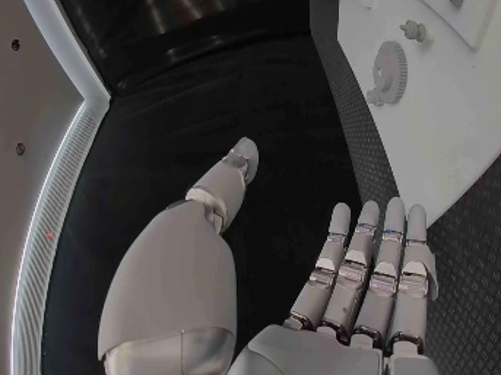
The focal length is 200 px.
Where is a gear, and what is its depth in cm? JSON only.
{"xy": [389, 72], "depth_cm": 18.5}
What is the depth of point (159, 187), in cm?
90.9
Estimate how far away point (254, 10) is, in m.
1.009
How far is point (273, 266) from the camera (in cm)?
73.7
